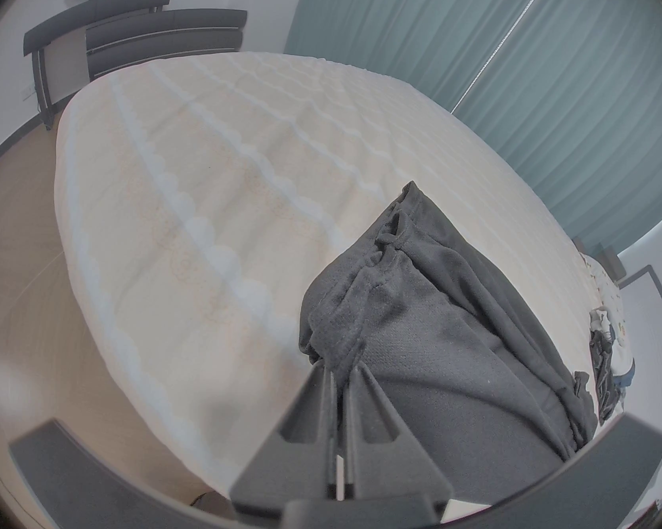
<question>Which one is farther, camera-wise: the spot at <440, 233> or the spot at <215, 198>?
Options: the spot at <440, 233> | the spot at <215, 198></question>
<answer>the spot at <440, 233></answer>
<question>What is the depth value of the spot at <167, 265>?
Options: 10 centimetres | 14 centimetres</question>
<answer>10 centimetres</answer>
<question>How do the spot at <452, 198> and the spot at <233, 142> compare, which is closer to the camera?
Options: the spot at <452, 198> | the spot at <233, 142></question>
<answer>the spot at <233, 142></answer>
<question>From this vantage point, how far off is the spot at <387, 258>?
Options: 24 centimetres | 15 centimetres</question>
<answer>15 centimetres</answer>
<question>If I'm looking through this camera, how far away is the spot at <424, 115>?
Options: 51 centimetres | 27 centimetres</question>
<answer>51 centimetres</answer>
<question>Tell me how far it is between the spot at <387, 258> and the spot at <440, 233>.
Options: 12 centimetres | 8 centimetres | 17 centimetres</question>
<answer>8 centimetres</answer>
